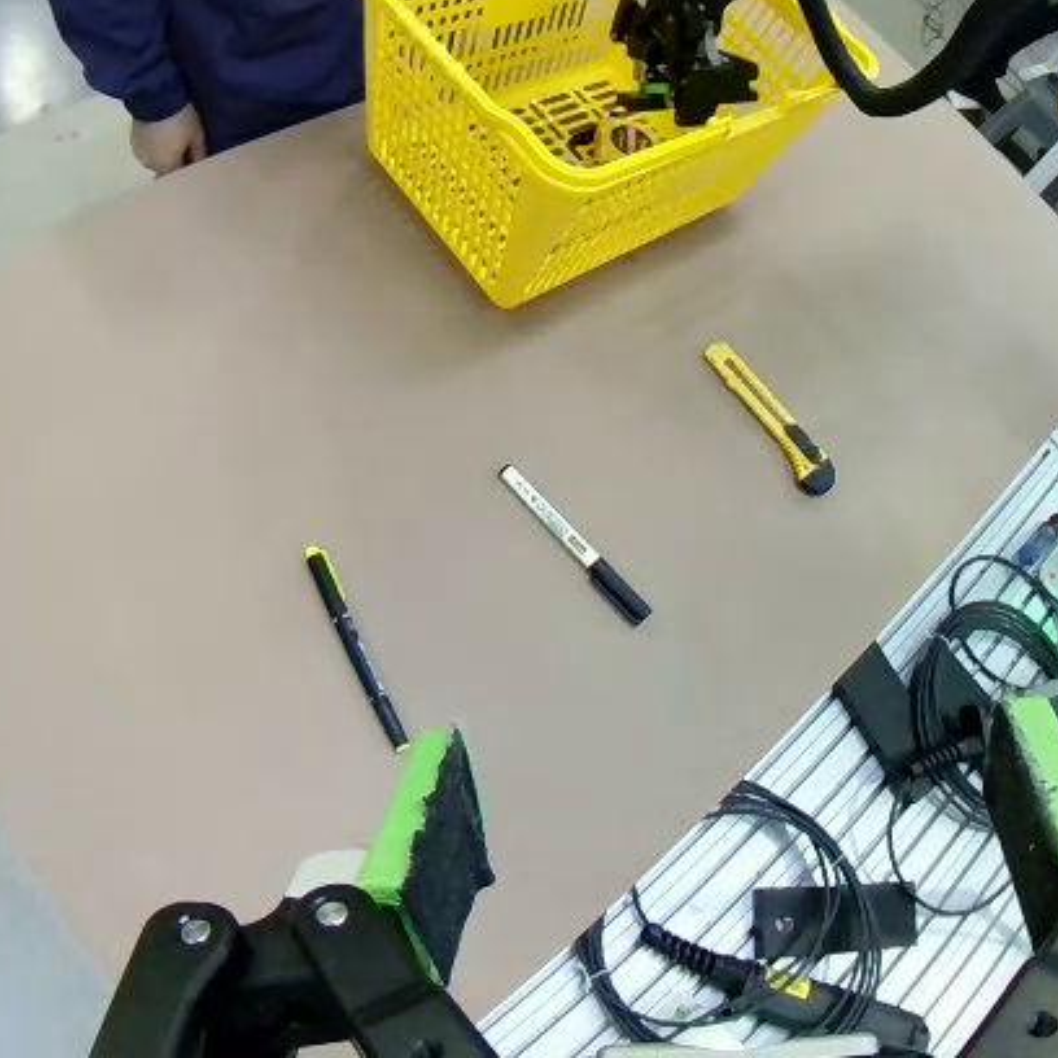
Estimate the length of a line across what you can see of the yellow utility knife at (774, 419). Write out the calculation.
Physical size ≈ 14.1 cm
Endpoints: (720, 344), (825, 489)
Apparent size = sqrt((825 - 720)^2 + (489 - 344)^2) = 179 px
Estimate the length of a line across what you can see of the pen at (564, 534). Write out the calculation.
Physical size ≈ 13.5 cm
Endpoints: (503, 468), (642, 619)
Apparent size = sqrt((642 - 503)^2 + (619 - 468)^2) = 205 px
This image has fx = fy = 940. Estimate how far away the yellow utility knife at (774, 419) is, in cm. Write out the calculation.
Depth = focal length * physical size / apparent size = 940 * 14.1 / 179 = 74.0 cm
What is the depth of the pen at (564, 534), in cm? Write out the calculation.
Depth = focal length * physical size / apparent size = 940 * 13.5 / 205 = 61.9 cm
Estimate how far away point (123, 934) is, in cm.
39.6
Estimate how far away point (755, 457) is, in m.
0.714
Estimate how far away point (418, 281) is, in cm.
67.0
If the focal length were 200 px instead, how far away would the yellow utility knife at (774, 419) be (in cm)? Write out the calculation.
Depth = focal length * physical size / apparent size = 200 * 14.1 / 179 = 15.8 cm
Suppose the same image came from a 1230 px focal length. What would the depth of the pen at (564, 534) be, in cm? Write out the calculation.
Depth = focal length * physical size / apparent size = 1230 * 13.5 / 205 = 81.0 cm
